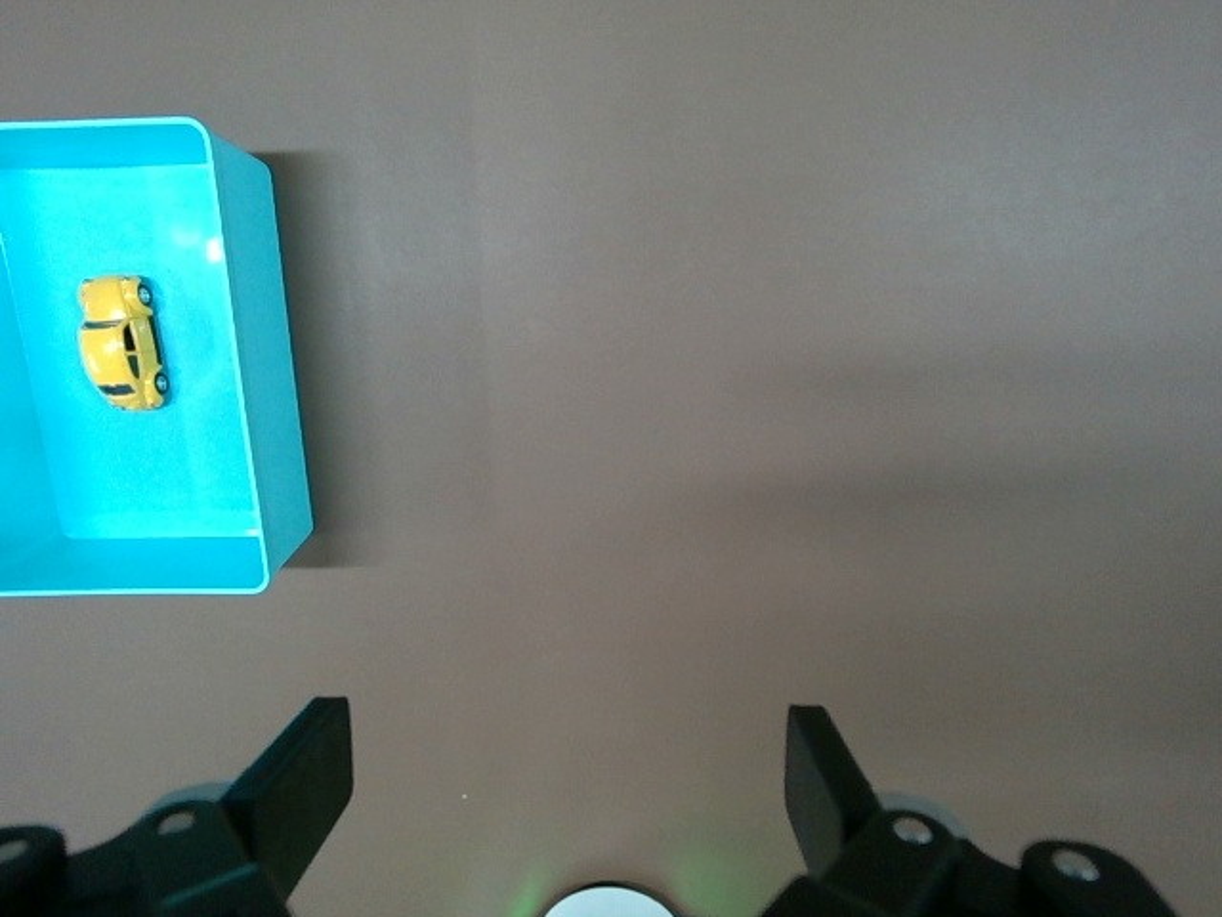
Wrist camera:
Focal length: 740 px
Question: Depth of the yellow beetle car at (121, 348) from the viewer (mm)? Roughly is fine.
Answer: 566 millimeters.

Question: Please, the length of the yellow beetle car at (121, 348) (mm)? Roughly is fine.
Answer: 102 millimeters.

